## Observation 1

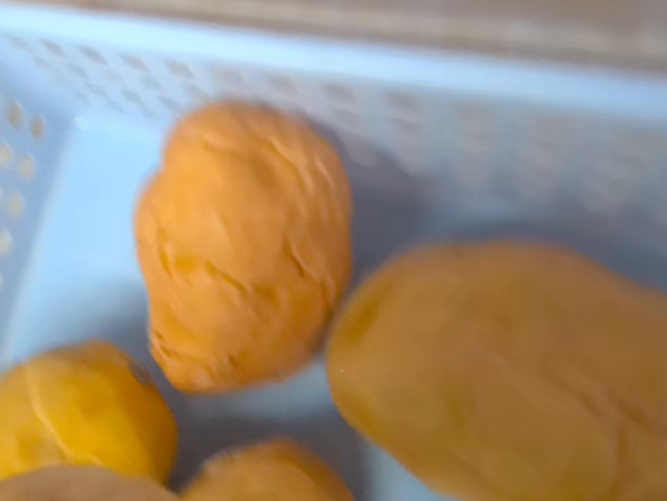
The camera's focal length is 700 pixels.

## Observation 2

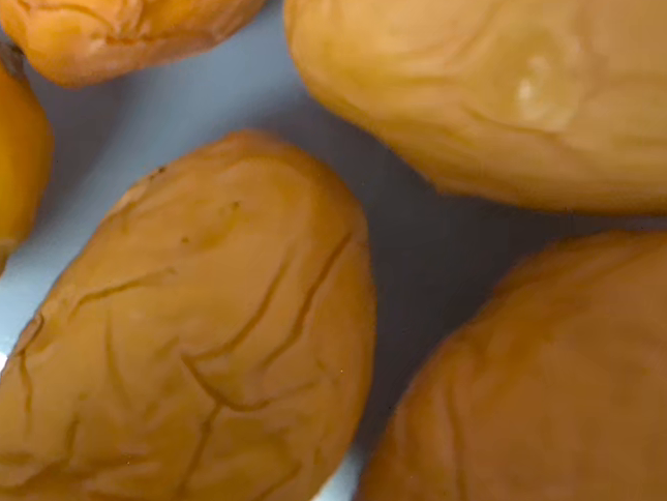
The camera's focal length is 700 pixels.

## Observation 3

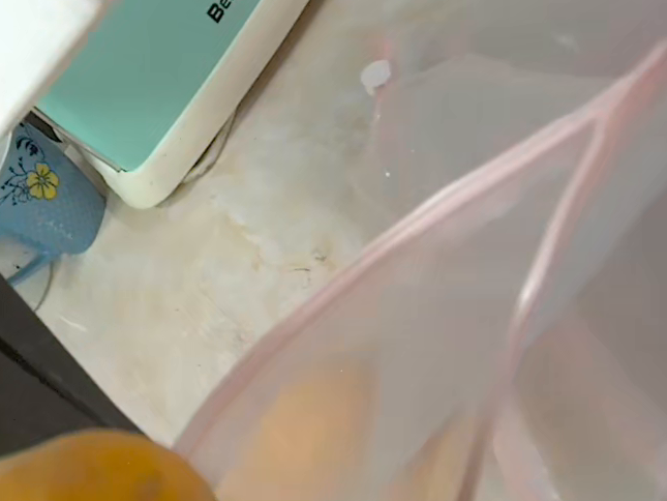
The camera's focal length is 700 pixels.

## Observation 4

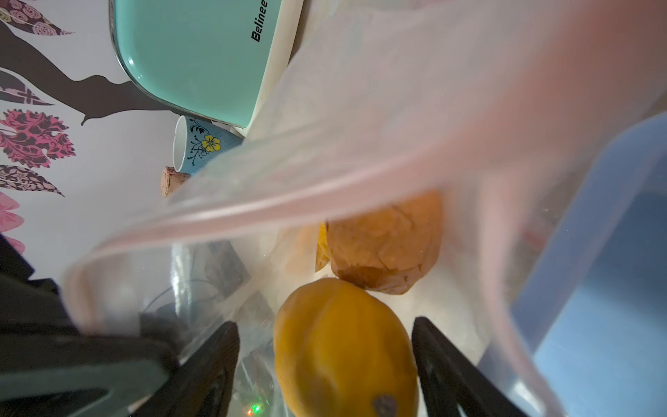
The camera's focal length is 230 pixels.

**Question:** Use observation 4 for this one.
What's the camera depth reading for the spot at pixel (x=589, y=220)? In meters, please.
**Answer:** I'd estimate 0.073 m.

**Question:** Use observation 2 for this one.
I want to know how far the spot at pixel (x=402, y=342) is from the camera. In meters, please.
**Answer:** I'd say 0.155 m.

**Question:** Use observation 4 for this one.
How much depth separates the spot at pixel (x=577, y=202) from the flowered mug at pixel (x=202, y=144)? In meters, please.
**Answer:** Roughly 0.272 m farther from the camera.

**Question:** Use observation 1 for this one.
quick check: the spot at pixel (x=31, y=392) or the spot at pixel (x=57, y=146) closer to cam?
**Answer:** Pretty sure it's the spot at pixel (x=31, y=392).

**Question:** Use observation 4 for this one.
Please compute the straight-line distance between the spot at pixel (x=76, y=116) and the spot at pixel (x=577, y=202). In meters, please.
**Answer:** Somewhere around 0.593 m.

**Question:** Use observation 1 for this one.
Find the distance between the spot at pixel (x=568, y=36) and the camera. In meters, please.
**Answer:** Approximately 0.247 m.

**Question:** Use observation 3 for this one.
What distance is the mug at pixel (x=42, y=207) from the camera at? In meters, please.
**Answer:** Depth: 0.452 m.

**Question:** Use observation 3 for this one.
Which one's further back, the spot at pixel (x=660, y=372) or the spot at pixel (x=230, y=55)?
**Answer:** the spot at pixel (x=230, y=55)

